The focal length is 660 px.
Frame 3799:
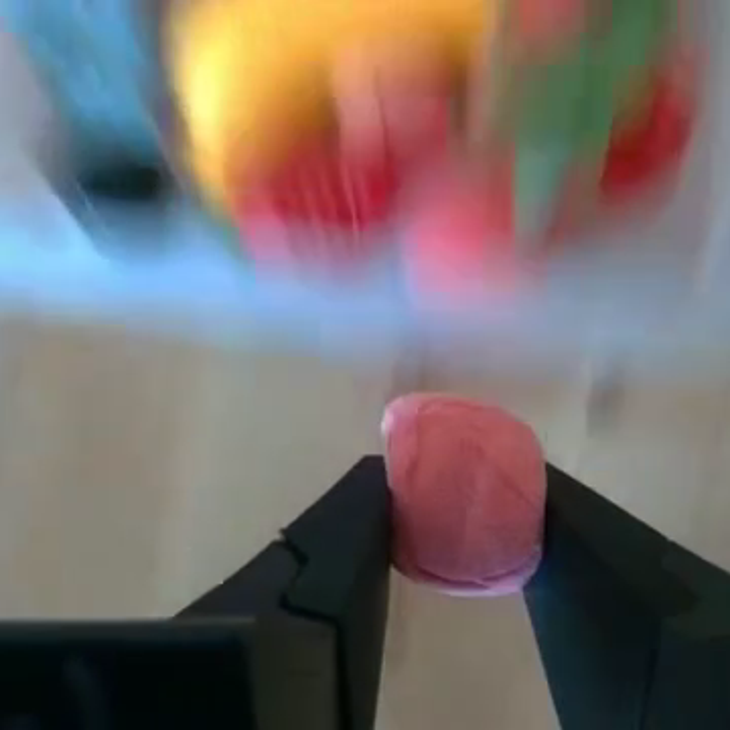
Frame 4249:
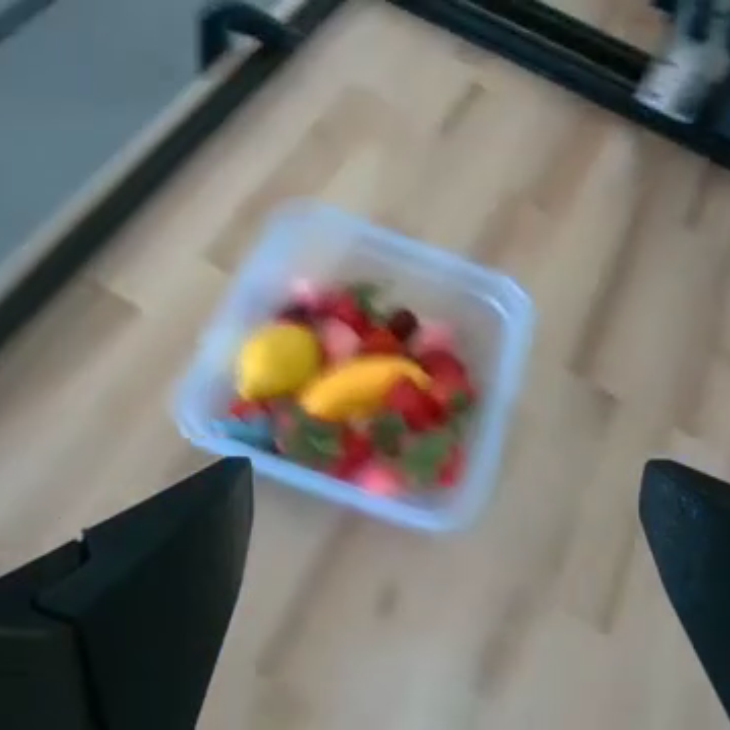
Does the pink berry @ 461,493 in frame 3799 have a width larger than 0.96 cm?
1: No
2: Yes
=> 2
